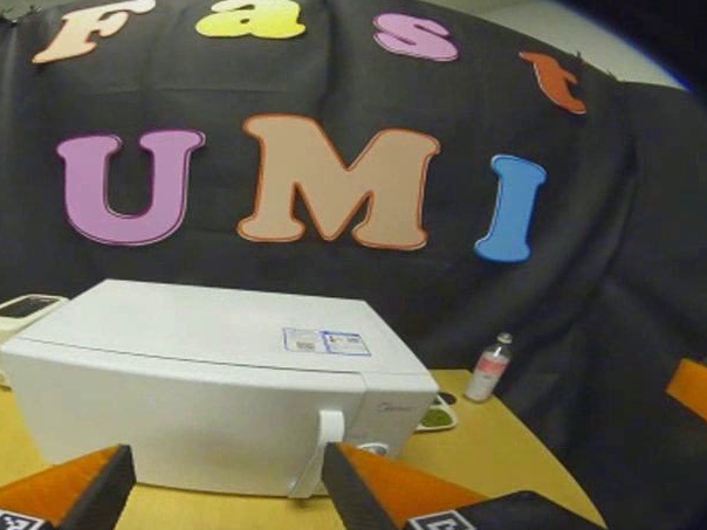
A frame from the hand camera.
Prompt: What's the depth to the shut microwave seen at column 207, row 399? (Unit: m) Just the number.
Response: 0.271

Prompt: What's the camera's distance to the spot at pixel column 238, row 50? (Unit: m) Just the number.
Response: 0.589

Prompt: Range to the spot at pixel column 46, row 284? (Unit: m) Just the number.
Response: 0.582

